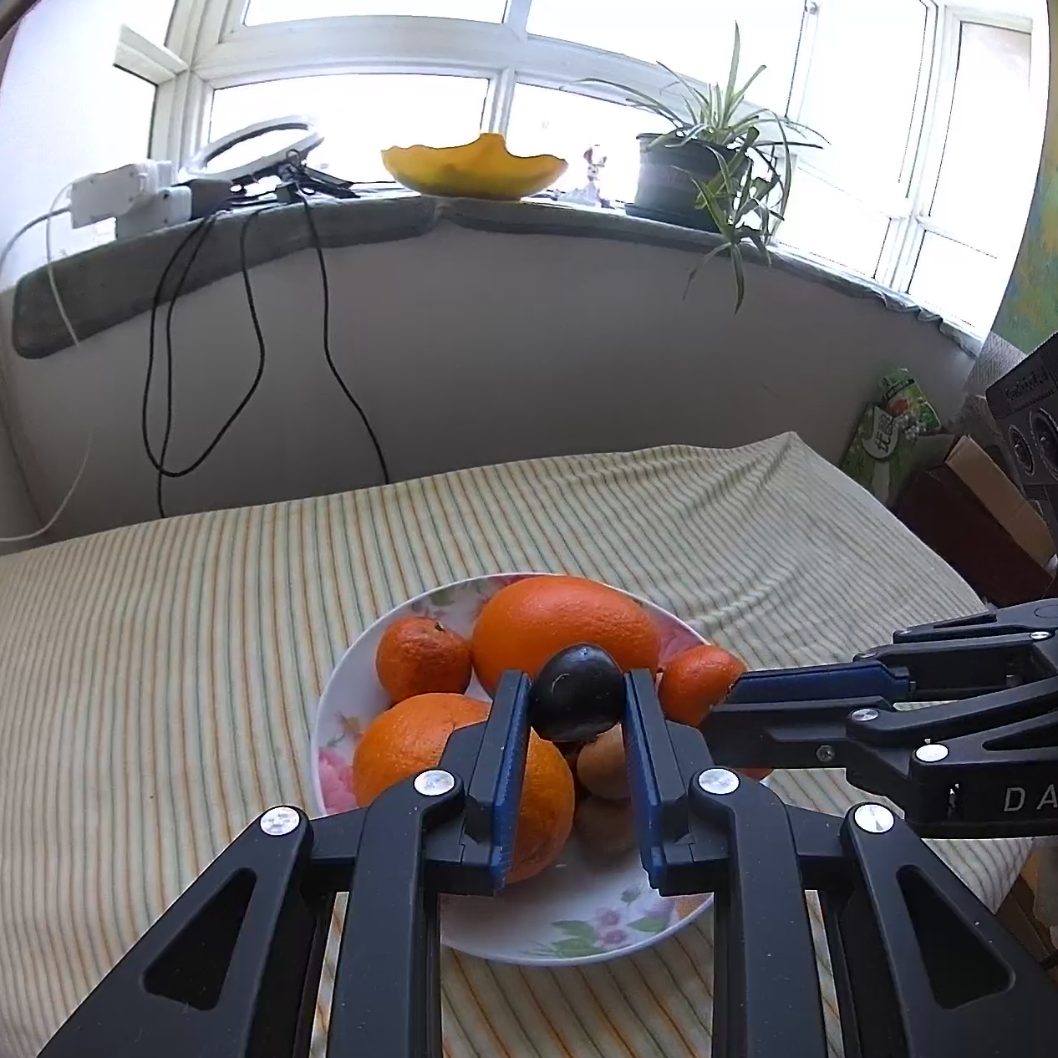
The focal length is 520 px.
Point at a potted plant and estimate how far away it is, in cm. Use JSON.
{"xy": [695, 165], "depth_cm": 39.2}
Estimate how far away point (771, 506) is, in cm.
39.5
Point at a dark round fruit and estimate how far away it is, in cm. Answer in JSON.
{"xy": [576, 693], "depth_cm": 11.0}
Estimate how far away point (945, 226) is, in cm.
125.9
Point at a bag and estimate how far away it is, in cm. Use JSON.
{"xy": [896, 424], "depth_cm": 69.3}
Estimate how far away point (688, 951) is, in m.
0.143
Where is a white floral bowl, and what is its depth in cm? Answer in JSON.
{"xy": [587, 933], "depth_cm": 12.7}
